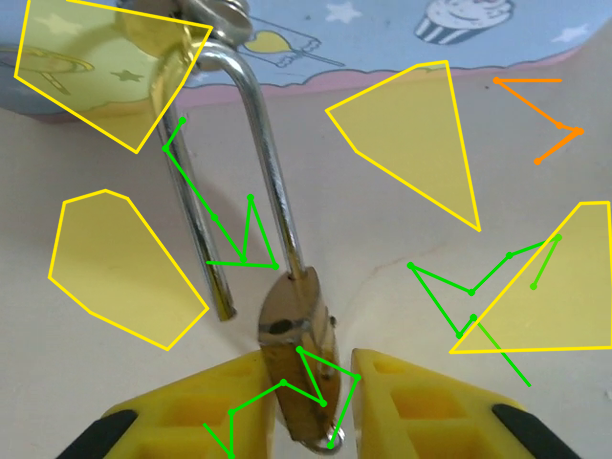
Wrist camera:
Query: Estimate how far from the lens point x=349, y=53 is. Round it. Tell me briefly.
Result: 9 cm or so.
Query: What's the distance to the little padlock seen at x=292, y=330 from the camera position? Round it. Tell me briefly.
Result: That's 7 cm.
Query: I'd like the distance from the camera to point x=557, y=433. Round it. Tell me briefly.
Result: 9 cm, roughly.
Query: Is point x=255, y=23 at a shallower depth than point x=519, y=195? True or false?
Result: true
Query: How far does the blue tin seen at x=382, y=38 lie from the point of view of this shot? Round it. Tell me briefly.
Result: Roughly 8 cm.
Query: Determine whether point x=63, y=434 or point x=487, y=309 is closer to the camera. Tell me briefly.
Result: point x=487, y=309
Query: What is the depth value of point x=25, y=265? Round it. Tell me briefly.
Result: 13 cm from the camera.
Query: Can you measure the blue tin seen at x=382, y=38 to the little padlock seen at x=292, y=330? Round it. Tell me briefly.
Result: I get 6 cm.
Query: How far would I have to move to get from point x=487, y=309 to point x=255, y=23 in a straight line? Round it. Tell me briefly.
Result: My estimate is 9 cm.
